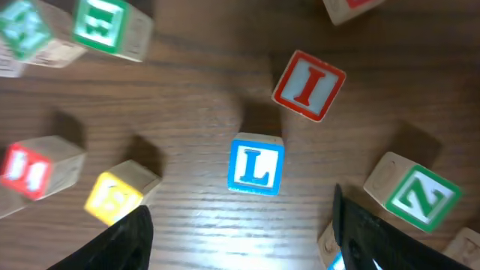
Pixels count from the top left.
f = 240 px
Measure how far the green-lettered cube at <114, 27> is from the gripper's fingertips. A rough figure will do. Approximately 12 cm
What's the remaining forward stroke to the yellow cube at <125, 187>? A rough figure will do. Approximately 5 cm
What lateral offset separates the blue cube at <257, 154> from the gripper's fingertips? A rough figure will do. Right 1 cm
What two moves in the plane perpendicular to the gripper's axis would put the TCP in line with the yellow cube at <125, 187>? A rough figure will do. Left 7 cm, down 2 cm
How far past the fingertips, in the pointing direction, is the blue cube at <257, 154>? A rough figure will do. Approximately 5 cm
